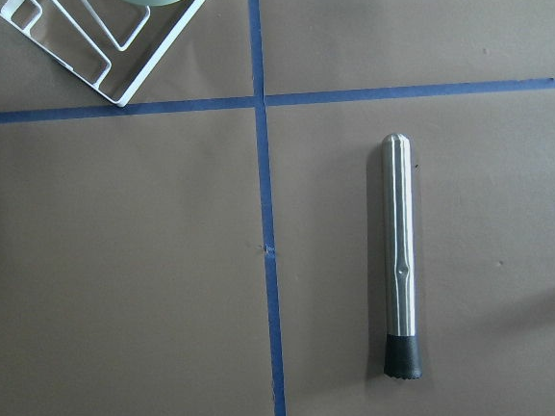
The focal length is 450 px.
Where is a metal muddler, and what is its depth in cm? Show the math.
Location: (401, 364)
Opposite edges: (401, 134), (403, 377)
Size in pixels = sqrt((403 - 401)^2 + (377 - 134)^2) = 243 px
Physical size ≈ 20.6 cm
Distance = focal length * physical size / size in pixels = 450 * 20.6 / 243 = 38.1 cm
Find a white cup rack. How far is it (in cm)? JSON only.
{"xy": [107, 52], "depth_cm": 39.6}
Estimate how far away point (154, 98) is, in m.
0.398
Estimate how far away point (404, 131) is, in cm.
40.2
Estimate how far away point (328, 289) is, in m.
0.399
